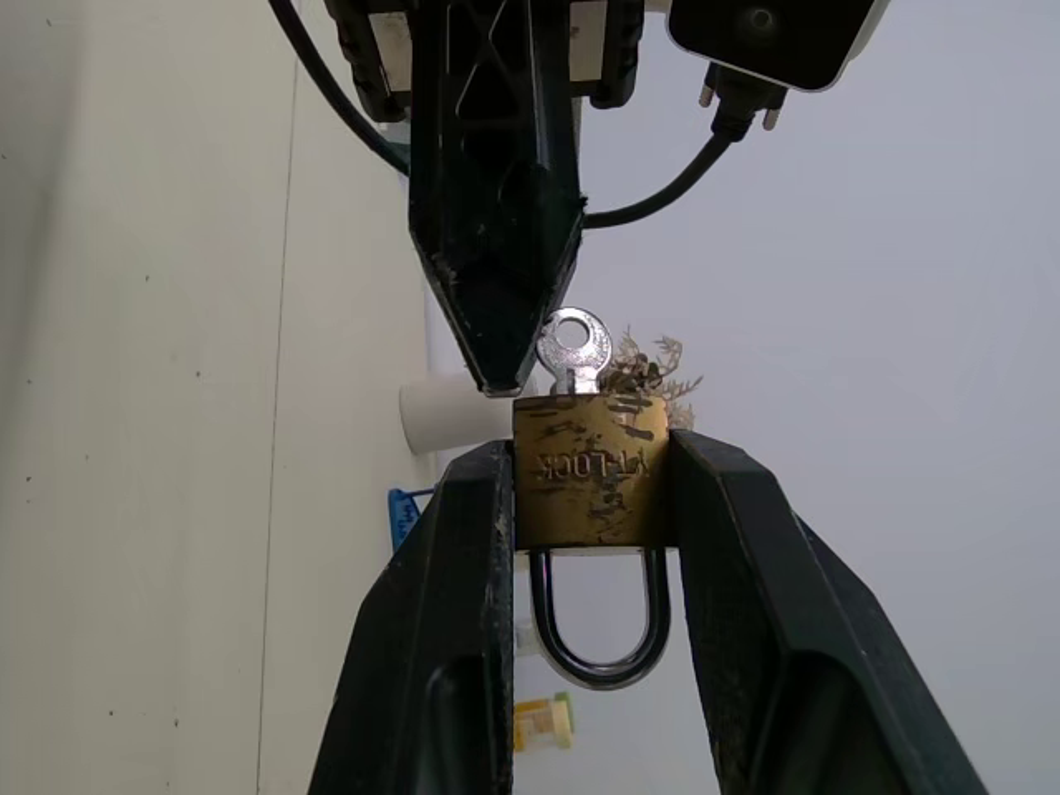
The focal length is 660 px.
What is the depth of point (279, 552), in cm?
31.8
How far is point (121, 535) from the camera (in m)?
0.218
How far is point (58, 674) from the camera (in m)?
0.184
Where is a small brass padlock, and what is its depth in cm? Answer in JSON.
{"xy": [590, 469], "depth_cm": 9.6}
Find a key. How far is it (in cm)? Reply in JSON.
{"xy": [577, 351], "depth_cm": 10.5}
